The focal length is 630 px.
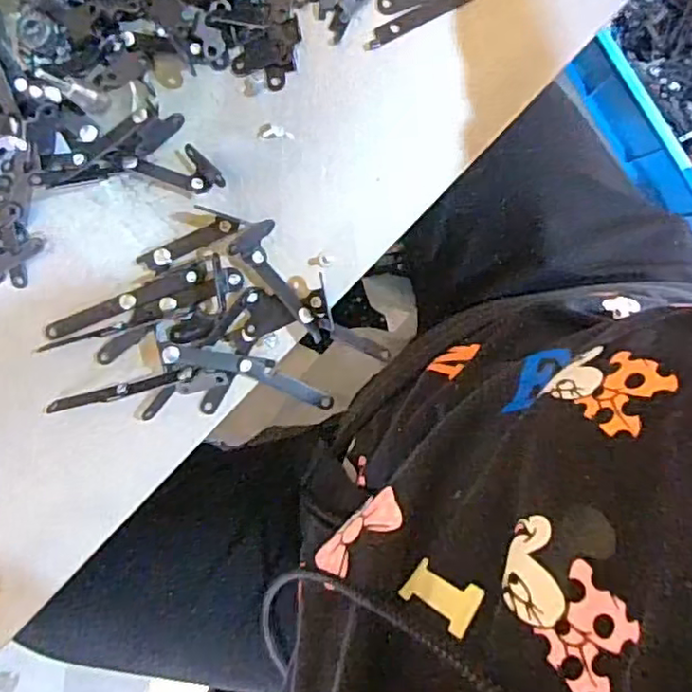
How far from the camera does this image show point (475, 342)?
41.0cm

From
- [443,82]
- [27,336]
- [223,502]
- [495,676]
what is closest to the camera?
[495,676]

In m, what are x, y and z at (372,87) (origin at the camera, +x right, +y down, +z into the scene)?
(0.012, -0.126, 0.291)

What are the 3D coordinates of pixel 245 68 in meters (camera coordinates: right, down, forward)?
(-0.049, -0.137, 0.293)

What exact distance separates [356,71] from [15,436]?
0.260 meters

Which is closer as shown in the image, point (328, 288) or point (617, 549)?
point (617, 549)

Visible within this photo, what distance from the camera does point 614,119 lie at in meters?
1.010

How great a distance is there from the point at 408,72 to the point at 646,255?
0.262 metres

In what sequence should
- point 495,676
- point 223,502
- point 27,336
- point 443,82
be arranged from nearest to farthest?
point 495,676, point 443,82, point 27,336, point 223,502

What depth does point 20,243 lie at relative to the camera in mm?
321

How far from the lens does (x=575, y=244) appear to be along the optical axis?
451 mm

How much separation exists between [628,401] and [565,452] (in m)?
0.030

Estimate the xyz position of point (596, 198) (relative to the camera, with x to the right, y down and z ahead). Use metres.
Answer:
(0.181, -0.109, 0.451)

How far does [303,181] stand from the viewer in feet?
0.989

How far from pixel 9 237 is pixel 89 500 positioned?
14.5cm

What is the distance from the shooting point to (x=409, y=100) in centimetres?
29.0

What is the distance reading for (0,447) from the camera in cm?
34.1

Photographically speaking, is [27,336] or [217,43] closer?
[217,43]

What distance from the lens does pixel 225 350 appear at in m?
0.317

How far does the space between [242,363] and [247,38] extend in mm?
159

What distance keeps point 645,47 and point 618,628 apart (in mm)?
1033

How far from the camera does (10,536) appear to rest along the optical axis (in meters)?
0.347

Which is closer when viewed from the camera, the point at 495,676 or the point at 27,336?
the point at 495,676
